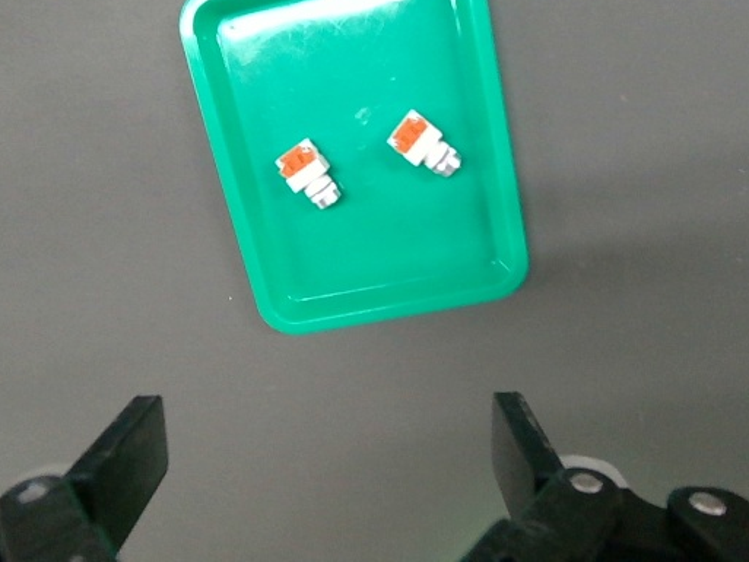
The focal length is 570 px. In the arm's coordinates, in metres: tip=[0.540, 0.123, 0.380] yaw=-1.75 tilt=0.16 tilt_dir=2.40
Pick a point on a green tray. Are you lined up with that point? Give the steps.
Green tray: at (321, 47)
Where the gripper would land: (389, 193)
Gap right in the picture: about -0.060 m
Gap up in the picture: about 0.136 m
Picture right, in the arm's axes = (cos(yaw), sin(yaw)) = (cos(-1.75), sin(-1.75)) = (-0.178, -0.984)
Picture up, in the arm's axes = (-sin(yaw), cos(yaw)) = (0.984, -0.178)
Move = gap right * picture right + gap up * picture up = -0.060 * (-0.178, -0.984) + 0.136 * (0.984, -0.178) = (0.145, 0.035) m
Goal = tip + move = (0.540, 0.123) + (0.145, 0.035) = (0.685, 0.158) m
Distance to move = sqrt(0.145^2 + 0.035^2) = 0.149 m
Lined up (within 0.02 m)? 0.149 >= 0.02, so no
